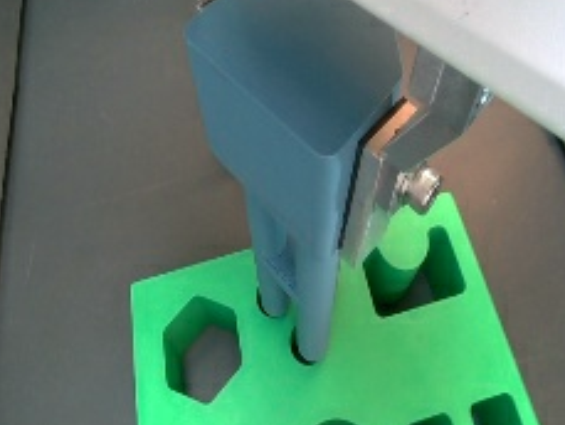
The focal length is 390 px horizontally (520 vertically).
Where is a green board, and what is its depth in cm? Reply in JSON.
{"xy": [440, 384], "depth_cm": 23.0}
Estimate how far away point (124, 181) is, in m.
0.351
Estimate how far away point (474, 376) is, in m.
0.231
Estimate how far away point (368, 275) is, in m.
0.286
